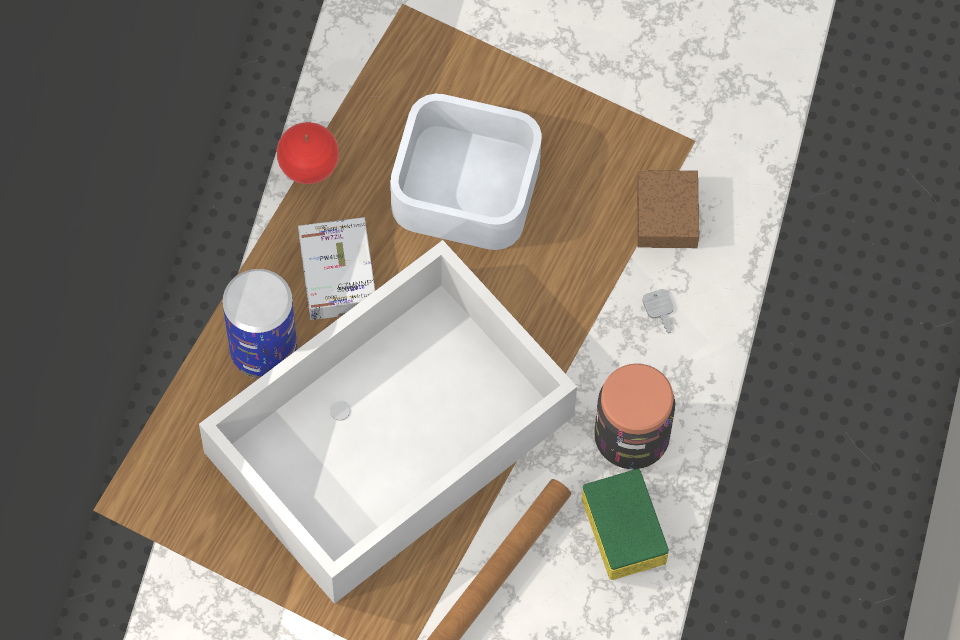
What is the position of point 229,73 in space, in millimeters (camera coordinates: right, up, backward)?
(-331, 325, -4348)

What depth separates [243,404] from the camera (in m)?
3.124

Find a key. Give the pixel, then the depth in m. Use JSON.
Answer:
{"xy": [659, 306], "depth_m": 3.247}

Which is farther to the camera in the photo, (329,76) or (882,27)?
(882,27)

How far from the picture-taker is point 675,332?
3240 millimetres

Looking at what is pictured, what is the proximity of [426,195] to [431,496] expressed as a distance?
35.5 centimetres

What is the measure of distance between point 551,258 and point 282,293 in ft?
0.989

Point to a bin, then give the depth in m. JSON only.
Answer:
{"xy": [465, 171], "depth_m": 3.304}

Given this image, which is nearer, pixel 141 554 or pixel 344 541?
pixel 344 541

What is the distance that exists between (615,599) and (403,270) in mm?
377

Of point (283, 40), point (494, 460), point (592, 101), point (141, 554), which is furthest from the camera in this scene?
point (283, 40)

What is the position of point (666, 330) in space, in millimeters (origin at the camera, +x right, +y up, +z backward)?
(183, -10, -3238)

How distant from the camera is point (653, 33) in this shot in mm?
3373

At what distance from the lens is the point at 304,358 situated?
314.4cm

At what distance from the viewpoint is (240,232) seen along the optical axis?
429.6 centimetres

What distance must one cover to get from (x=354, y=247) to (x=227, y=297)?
6.98 inches

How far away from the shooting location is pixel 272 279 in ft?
10.249

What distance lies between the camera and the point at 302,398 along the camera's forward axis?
3.204 m

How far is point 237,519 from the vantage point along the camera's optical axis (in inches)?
124.29
